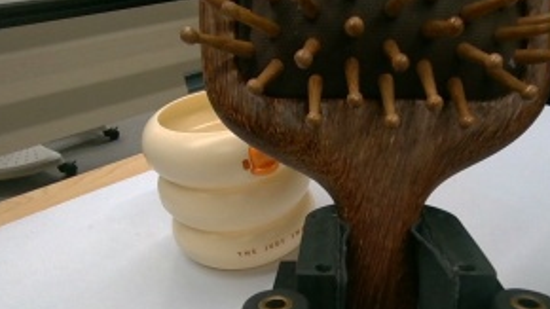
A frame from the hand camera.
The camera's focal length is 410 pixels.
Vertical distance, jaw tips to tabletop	12 centimeters.
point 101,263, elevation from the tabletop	0 centimeters.
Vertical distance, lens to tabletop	19 centimeters.
